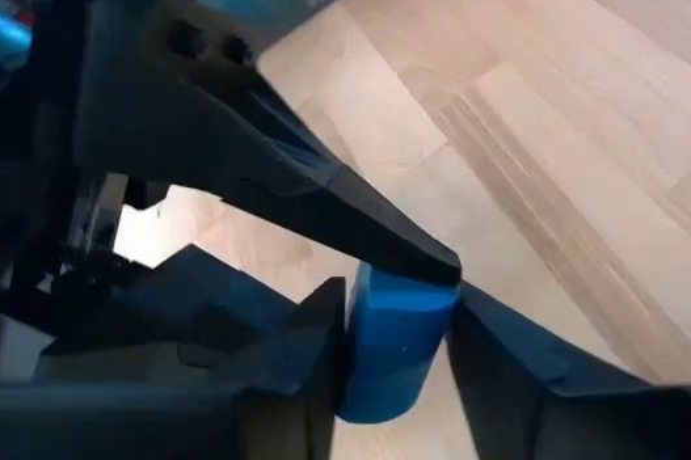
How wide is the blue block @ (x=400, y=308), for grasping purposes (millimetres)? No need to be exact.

approximately 19 millimetres

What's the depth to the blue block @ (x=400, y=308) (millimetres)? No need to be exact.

approximately 83 millimetres

